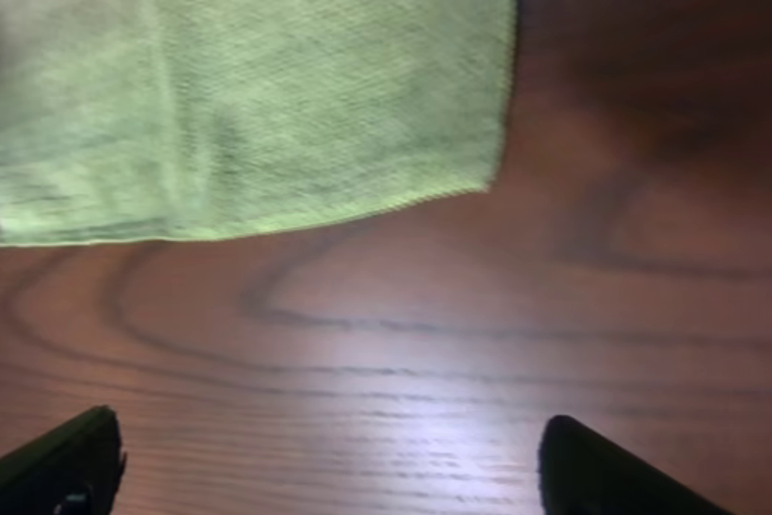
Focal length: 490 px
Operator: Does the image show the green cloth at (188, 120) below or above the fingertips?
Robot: The green cloth at (188, 120) appears above the fingertips in the image.
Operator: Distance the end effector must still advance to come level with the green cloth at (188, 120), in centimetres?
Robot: About 15.5 cm along the axis.
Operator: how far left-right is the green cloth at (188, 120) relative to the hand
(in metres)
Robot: Estimate: 0.063 m left.
